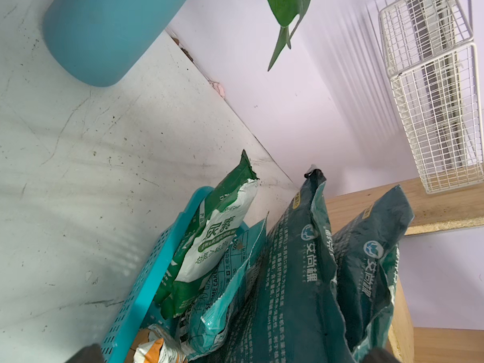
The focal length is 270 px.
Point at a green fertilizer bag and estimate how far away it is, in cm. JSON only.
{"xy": [177, 294], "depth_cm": 31.4}
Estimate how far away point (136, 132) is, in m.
0.40
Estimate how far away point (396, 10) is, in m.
0.40
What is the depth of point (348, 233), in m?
0.30
